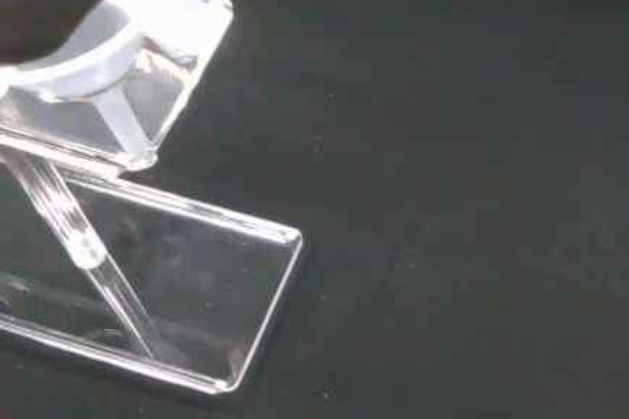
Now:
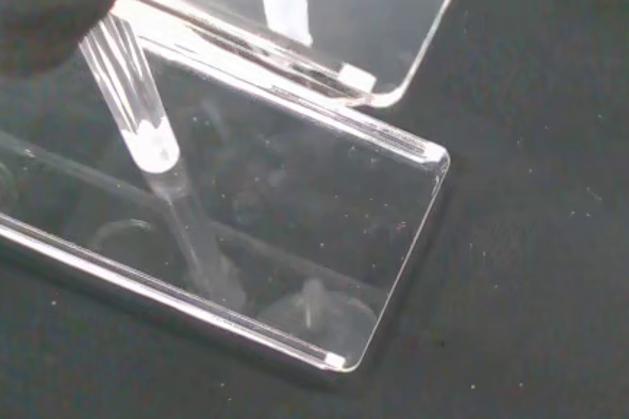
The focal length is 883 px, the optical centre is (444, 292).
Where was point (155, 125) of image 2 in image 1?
[82, 232]
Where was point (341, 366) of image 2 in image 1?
[224, 387]
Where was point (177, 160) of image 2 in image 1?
[104, 258]
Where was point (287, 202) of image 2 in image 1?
[185, 279]
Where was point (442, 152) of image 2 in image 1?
[297, 233]
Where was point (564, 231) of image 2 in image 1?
[391, 278]
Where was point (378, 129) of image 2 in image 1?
[248, 221]
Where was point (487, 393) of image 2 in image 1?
[336, 398]
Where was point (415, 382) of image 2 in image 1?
[281, 395]
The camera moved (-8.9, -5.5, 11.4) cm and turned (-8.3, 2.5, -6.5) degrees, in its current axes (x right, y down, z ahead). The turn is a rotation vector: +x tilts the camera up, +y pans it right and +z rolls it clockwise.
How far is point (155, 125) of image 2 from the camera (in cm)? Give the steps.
Match in image 1: (82, 232)
Lens distortion: small
Without the rotation = (82, 232) rotated by (8.3, -2.5, 6.5) degrees = (44, 54)
Shift in x = 44 - 155 = -111 px
Pixels from centre = 44 - 444 = -400 px
Depth = (focal length * move right - pixels from centre * move ahead) / shift = (883 * (-8.9) - (-400) * 11.4) / (-111) = (-7858.7 - (-4560)) / (-111) = -3298.7 / (-111) = 29.7 cm
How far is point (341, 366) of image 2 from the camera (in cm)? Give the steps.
Match in image 1: (224, 387)
Lens distortion: small
Without the rotation = (224, 387) rotated by (8.3, -2.5, 6.5) degrees = (181, 231)
Shift in x = 181 - 341 = -160 px
Pixels from centre = 181 - 444 = -263 px
Depth = (focal length * move right - pixels from centre * move ahead) / shift = (883 * (-8.9) - (-263) * 11.4) / (-160) = (-7858.7 - (-2998.2)) / (-160) = -4860.5 / (-160) = 30.4 cm
